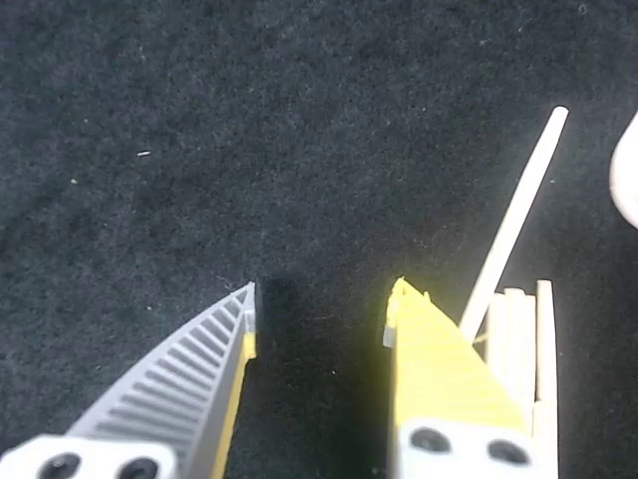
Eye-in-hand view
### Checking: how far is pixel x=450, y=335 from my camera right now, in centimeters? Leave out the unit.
10.4

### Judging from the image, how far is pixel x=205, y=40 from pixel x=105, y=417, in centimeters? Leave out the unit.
9.9

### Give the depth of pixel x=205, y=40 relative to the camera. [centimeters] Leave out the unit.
12.8

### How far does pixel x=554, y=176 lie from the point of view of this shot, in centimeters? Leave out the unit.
14.1

